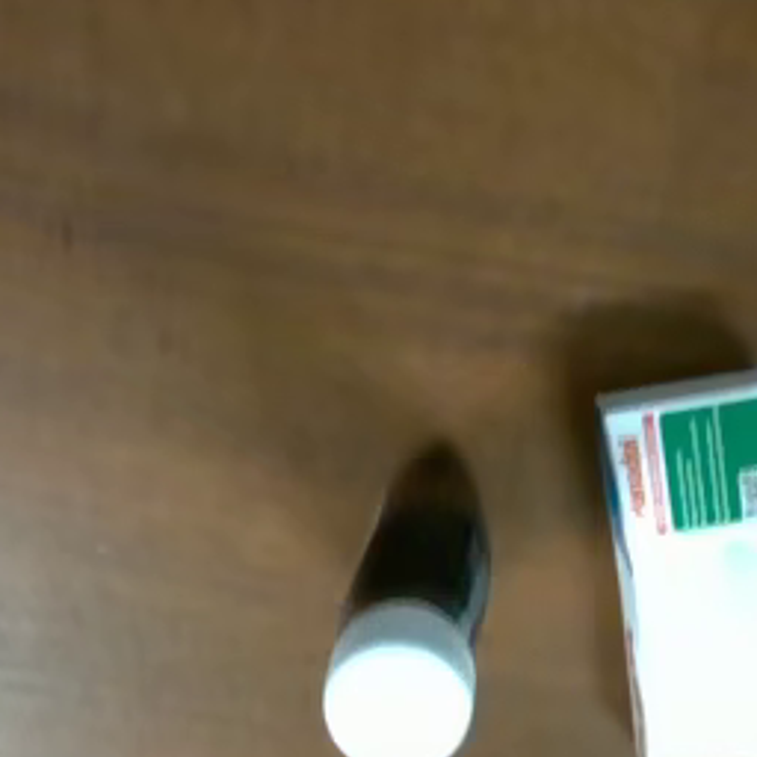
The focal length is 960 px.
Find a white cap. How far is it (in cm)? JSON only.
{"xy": [400, 678], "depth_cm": 18.7}
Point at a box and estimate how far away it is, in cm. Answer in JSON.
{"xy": [696, 433], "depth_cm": 25.7}
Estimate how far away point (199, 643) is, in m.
0.304
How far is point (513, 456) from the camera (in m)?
0.288
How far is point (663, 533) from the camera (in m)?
0.265
